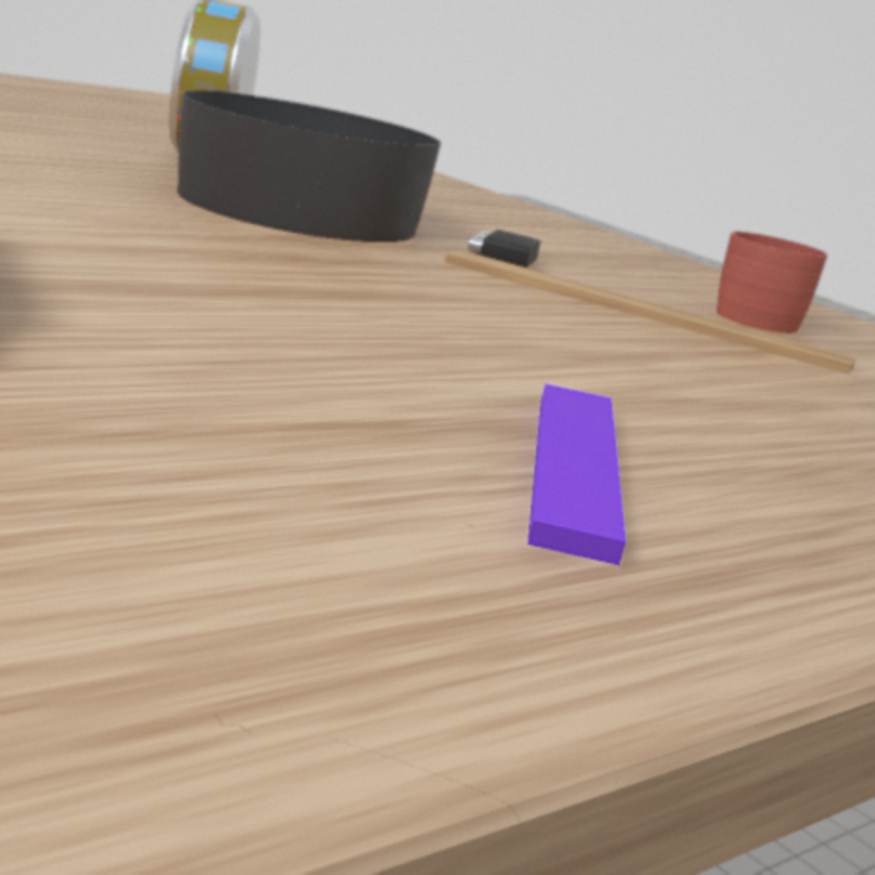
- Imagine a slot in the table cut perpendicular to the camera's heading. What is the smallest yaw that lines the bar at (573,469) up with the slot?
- approx. 84 deg
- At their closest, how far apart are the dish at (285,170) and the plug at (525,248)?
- approx. 1.1 inches
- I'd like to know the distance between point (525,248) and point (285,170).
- approx. 4.6 inches
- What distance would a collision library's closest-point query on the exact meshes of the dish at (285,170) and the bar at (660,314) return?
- approx. 1.2 inches
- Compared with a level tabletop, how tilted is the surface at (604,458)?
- approx. 0 deg
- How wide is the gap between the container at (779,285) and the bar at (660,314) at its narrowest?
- approx. 1.1 inches
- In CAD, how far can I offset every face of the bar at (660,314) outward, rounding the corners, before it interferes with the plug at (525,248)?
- approx. 0.5 inches
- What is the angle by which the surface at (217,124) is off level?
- approx. 87 deg
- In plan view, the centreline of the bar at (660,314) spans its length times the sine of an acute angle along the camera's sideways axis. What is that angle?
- approx. 71 deg
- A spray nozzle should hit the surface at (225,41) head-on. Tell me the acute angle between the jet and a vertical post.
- approx. 55 deg
